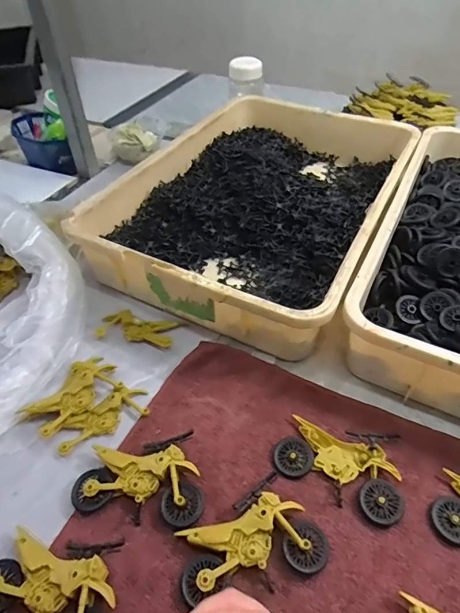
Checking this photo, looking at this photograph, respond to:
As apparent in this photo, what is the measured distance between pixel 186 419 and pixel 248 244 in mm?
281

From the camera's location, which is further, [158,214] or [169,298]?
[158,214]

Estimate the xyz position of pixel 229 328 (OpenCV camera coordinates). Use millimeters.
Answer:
(-1, 27, 488)

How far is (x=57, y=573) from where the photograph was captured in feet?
1.045

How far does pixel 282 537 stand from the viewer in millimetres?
340

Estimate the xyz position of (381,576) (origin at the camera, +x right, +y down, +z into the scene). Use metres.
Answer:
(0.122, 0.216, 0.325)

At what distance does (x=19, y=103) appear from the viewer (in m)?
1.029

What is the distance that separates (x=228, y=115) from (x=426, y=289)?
0.506 m

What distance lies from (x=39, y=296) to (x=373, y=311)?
396 mm

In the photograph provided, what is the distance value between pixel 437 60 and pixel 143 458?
2.750 m

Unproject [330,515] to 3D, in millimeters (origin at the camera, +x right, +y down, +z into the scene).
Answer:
(89, 185, 359)

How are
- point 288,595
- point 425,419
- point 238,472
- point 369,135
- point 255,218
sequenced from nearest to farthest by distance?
1. point 288,595
2. point 238,472
3. point 425,419
4. point 255,218
5. point 369,135

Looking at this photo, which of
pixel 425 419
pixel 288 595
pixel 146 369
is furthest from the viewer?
pixel 146 369

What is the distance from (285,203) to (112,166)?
1.289ft

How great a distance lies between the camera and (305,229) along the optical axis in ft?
1.912

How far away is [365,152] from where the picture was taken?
759 mm

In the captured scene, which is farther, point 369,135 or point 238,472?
point 369,135

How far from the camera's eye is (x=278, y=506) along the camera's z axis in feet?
1.139

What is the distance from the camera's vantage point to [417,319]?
1.577ft

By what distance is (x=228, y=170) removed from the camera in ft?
2.155

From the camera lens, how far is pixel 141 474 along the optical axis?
37.0 centimetres

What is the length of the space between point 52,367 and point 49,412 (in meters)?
0.060

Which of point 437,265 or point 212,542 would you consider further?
point 437,265
